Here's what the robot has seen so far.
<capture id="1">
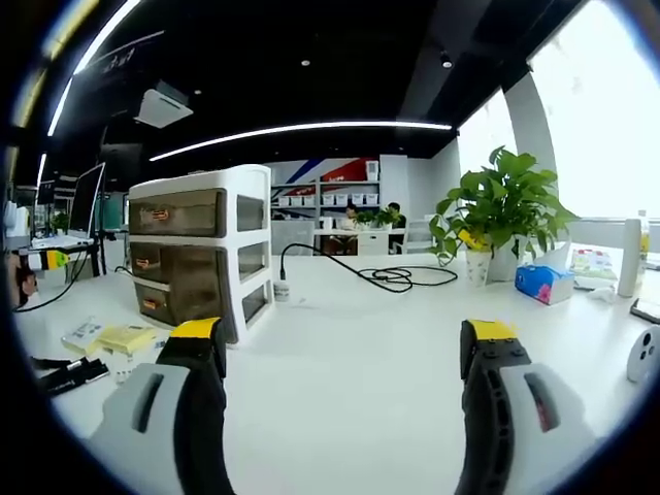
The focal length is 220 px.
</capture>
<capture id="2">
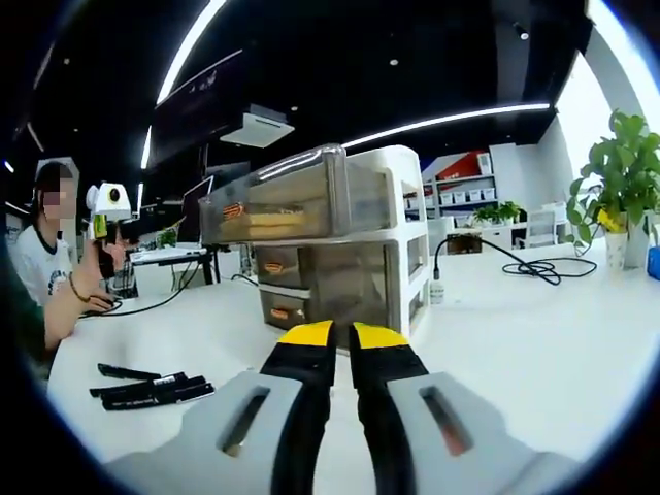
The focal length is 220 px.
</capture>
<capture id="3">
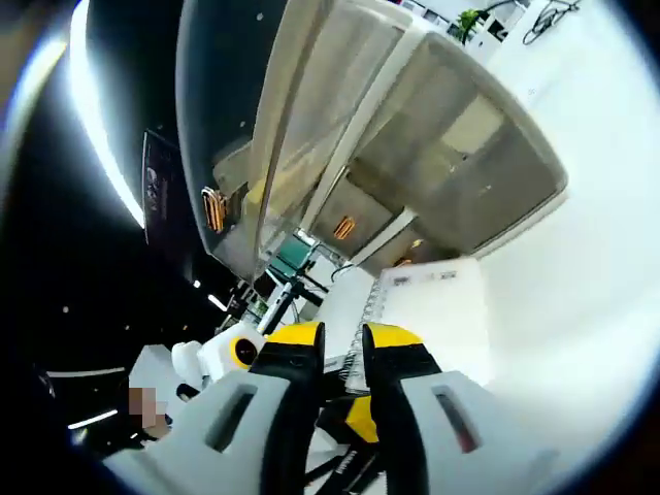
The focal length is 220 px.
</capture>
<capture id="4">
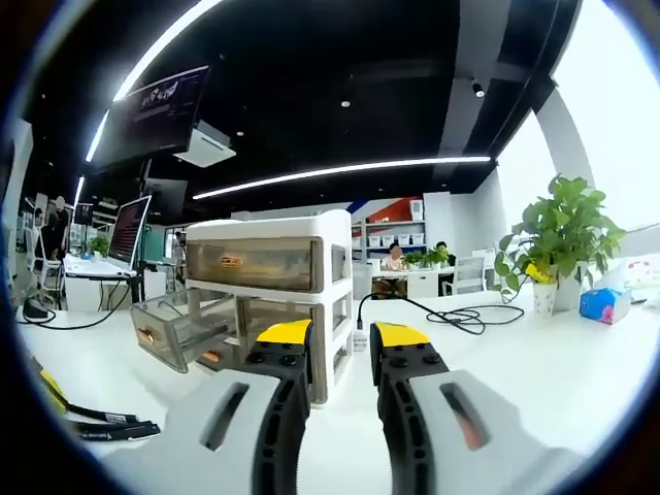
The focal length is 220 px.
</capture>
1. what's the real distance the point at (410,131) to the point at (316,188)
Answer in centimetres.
277.9
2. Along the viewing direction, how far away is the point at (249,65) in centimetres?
171.1
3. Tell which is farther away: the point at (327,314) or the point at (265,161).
point at (265,161)
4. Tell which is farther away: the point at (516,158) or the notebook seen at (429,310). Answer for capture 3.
notebook seen at (429,310)
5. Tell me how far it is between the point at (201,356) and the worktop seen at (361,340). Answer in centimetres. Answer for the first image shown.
25.1
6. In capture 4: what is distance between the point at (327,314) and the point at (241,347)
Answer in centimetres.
12.4
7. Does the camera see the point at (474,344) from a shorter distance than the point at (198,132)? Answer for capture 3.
No
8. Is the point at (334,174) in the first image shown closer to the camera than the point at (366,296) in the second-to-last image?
No
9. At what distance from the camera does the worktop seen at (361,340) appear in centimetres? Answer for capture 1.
27.7
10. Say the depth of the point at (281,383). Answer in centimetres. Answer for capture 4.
5.8
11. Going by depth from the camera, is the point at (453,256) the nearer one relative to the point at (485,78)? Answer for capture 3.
No
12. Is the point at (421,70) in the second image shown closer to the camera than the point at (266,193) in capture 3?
No
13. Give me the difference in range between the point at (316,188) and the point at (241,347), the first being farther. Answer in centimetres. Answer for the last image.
495.0
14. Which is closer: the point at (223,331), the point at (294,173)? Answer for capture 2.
point at (294,173)
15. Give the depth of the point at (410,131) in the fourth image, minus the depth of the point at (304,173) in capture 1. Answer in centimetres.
-208.4
